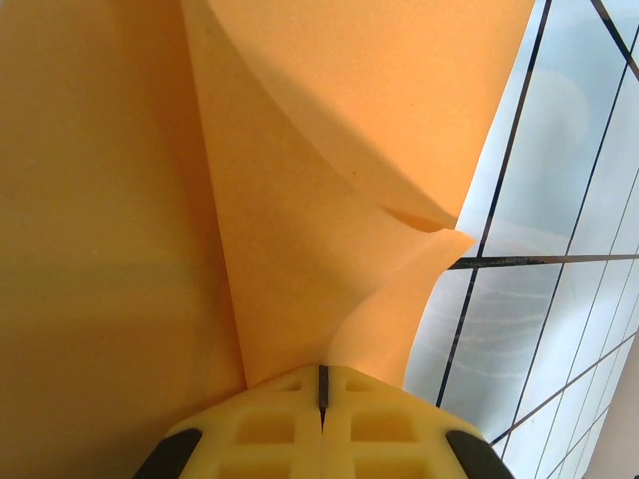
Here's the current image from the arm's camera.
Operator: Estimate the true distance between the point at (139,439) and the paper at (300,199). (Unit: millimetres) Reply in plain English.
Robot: approx 51 mm
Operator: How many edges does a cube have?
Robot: Twelve edges
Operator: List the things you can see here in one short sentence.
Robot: There are orange sheets, a yellow gripper and a pale surface with dark lines.
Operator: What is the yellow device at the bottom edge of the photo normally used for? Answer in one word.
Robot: Gripping
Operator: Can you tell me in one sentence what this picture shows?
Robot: A close-up from a gripper camera shows orange, paper-like sheets with a curled edge beside a pale surface crossed by dark lines.
